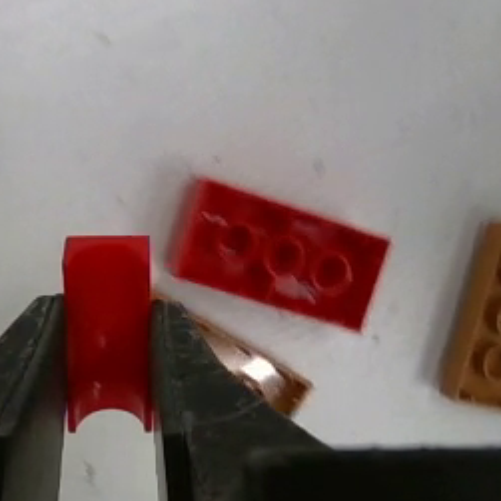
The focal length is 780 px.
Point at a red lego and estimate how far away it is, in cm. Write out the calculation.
Position in the image: (244, 244)
Edge pixels: (182, 224), (373, 288)
Apparent size = √((373 - 182)² + (288 - 224)²) = 201 px
Physical size ≈ 6.5 cm
Depth = focal length · physical size / apparent size = 780 · 6.5 / 201 = 25.2 cm
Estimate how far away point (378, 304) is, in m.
0.270
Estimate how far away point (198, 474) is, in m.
0.072
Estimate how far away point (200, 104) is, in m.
0.252
